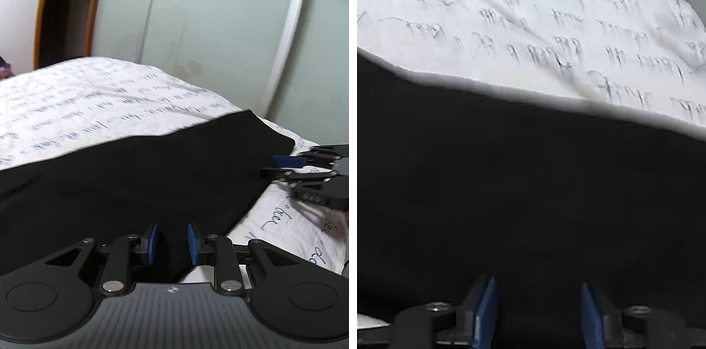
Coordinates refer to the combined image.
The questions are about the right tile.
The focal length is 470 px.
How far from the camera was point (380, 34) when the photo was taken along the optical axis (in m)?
0.300

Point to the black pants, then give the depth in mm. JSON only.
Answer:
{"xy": [430, 180], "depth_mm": 190}

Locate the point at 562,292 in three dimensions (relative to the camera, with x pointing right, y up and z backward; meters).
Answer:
(0.011, -0.041, -0.156)

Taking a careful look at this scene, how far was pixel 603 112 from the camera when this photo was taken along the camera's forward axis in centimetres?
26.3

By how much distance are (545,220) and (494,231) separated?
2.2cm

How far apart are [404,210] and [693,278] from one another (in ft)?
0.382

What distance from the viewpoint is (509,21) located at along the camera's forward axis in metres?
0.359

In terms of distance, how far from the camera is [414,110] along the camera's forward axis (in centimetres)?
22.7

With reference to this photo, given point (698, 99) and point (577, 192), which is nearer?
point (577, 192)

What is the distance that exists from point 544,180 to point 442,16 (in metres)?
0.202

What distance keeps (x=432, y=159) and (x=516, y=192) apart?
0.040 meters

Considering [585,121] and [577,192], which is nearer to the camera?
[577,192]

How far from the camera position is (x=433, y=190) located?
0.186 metres

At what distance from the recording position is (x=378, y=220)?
0.549 feet

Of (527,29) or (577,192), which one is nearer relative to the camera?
(577,192)

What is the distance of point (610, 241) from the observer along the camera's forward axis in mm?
183

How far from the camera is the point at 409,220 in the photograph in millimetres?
172

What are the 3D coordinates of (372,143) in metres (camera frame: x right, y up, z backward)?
(-0.072, 0.014, -0.202)
